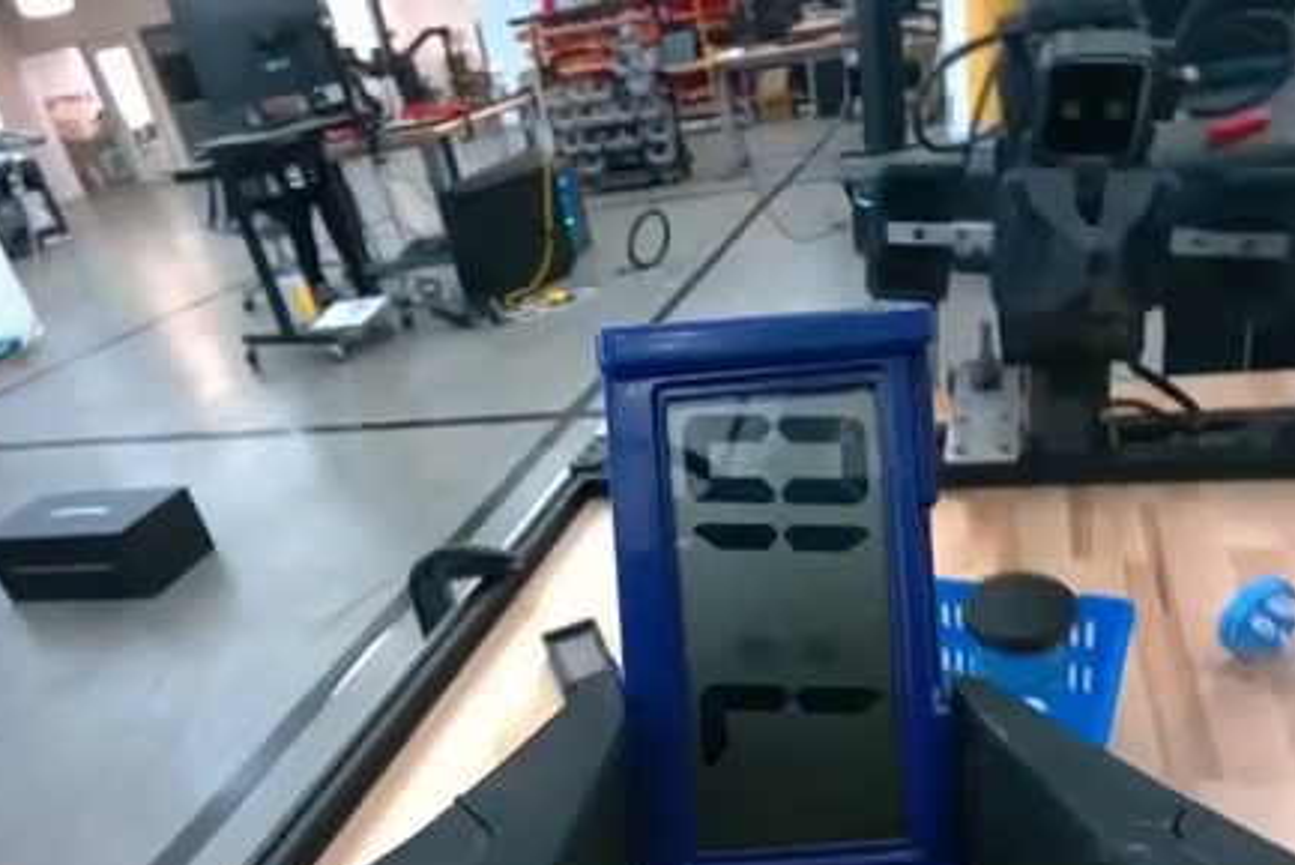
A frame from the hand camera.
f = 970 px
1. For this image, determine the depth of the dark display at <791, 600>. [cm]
Approximately 9.9 centimeters.
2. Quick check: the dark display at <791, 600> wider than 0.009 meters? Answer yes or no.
yes
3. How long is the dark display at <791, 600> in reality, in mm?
46 millimeters.
